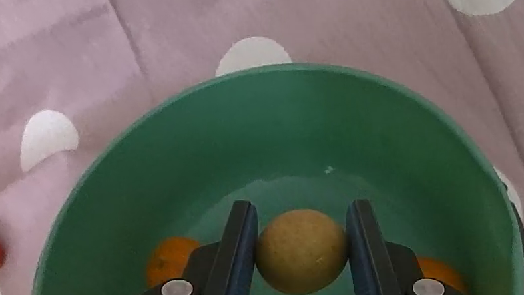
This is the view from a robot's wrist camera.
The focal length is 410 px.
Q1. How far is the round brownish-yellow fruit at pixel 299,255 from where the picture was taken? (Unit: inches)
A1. Around 4.1 inches.

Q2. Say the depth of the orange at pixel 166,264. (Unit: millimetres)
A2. Roughly 191 millimetres from the viewpoint.

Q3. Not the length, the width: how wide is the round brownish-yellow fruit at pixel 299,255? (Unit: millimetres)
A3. It measures about 25 millimetres.

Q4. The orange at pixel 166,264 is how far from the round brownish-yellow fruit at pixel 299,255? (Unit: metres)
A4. Looks like 0.119 metres.

